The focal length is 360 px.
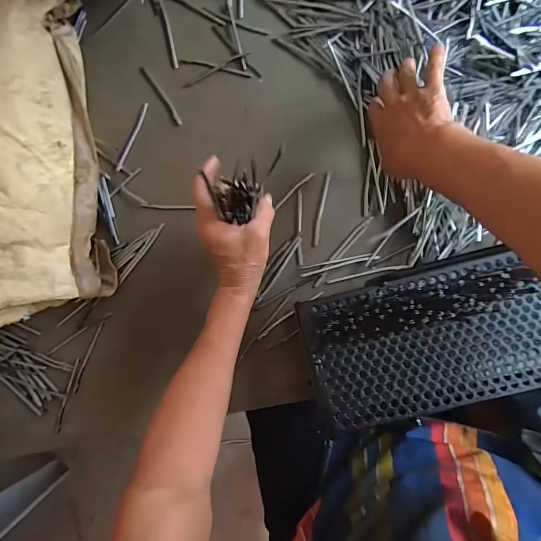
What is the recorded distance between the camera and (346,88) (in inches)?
19.61

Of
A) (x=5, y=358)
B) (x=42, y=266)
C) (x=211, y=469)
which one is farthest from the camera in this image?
(x=5, y=358)

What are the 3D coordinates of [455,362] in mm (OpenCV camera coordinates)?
(196, 97, 381)

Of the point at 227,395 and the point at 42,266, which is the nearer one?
the point at 227,395

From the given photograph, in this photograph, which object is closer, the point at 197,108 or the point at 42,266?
the point at 42,266

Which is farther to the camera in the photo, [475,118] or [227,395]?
[475,118]

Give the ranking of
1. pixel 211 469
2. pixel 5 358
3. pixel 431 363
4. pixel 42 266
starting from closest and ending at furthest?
pixel 211 469 < pixel 431 363 < pixel 42 266 < pixel 5 358

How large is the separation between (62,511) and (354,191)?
1.189m

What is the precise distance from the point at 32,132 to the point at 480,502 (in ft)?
1.925

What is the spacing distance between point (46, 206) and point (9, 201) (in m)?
0.037

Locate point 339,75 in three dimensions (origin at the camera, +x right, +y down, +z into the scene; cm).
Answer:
(9.6, -27.0, 50.0)

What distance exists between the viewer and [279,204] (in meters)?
0.493

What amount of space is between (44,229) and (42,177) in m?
0.062

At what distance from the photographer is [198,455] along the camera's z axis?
13.28 inches

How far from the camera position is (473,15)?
47.2 cm

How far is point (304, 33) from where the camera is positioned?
1.669 ft

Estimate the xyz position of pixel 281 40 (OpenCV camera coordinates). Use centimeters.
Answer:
(1.6, -32.5, 51.1)

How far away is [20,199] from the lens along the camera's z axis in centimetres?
41.6

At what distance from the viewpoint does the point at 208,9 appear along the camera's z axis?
52.2 cm

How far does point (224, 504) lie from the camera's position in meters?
0.888

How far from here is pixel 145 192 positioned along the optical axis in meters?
0.507

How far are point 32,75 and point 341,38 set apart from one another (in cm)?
40.0

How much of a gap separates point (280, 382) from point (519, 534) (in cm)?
27.0
